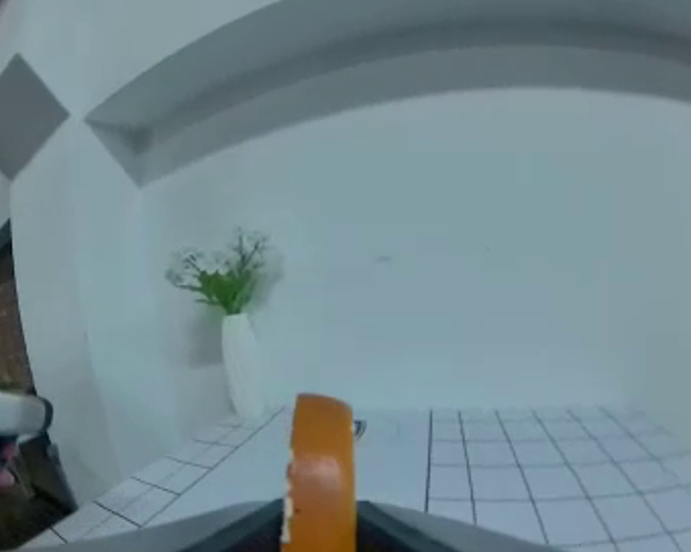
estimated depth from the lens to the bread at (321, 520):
0.072 metres
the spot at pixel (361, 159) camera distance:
0.550 metres
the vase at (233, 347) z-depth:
0.559 metres
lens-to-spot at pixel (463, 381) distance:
0.489 metres
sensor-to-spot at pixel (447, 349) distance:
0.502 metres
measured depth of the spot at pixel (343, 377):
0.554 metres
